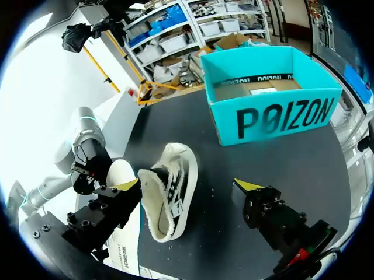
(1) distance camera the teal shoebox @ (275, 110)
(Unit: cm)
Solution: Approximately 20.2 centimeters.
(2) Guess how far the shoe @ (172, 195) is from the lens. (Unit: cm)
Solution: Approximately 22.3 centimeters.
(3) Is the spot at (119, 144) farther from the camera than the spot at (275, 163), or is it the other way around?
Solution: The spot at (119, 144).
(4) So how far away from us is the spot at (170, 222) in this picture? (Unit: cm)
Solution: Approximately 21.0 centimeters.
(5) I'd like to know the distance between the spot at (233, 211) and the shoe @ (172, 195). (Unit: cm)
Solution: Approximately 14.3 centimeters.
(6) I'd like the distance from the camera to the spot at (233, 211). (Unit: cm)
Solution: Approximately 22.8 centimeters.
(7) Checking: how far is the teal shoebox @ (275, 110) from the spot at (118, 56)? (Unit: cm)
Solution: Approximately 230.4 centimeters.
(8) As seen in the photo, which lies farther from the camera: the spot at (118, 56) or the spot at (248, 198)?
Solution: The spot at (118, 56).
